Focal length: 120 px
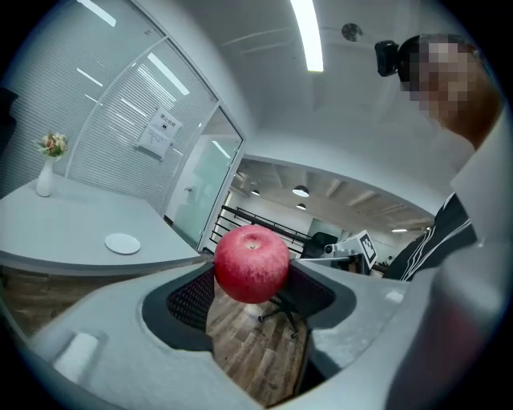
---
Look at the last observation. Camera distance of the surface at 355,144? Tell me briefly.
5 feet, roughly.

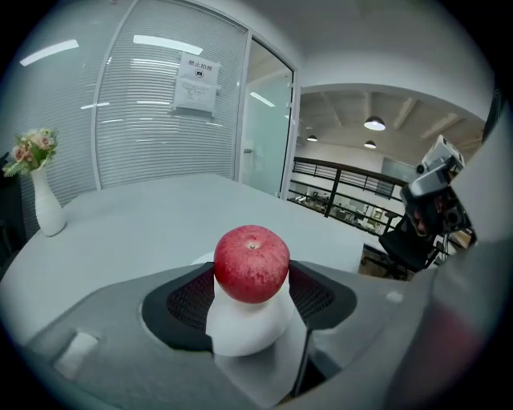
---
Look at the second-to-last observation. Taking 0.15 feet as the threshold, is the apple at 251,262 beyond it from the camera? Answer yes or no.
Yes

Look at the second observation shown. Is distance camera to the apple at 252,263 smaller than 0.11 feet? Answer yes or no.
No

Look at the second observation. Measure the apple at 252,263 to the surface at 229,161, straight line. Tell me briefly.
Estimated: 4 feet.

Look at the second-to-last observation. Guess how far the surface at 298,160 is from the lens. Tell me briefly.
6 feet, roughly.

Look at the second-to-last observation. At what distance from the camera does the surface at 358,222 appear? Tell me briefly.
Somewhere near 18 feet.

